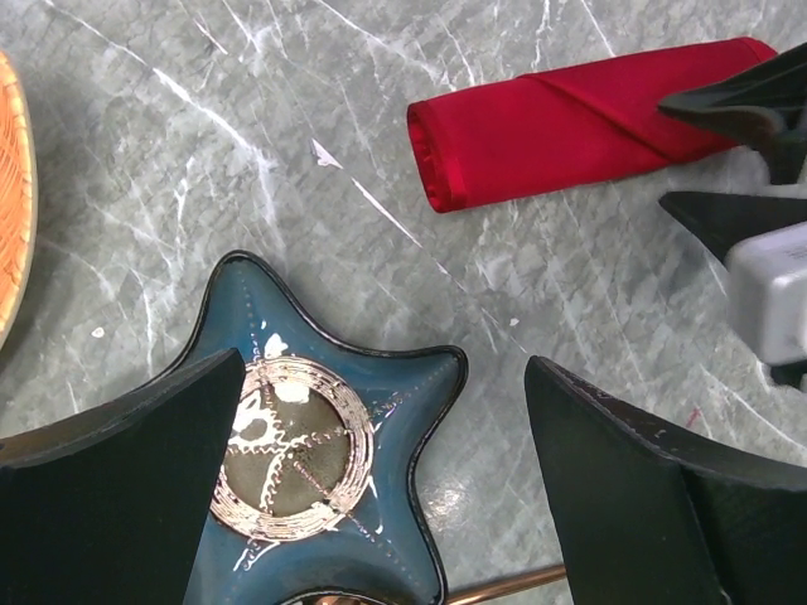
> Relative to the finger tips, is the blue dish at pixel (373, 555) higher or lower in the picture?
Lower.
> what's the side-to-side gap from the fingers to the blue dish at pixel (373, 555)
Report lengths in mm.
Left 10 mm.
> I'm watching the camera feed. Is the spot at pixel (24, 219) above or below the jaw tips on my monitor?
Above.
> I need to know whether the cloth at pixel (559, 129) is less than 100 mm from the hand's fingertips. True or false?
False.
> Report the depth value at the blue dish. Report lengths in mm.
About 275 mm.
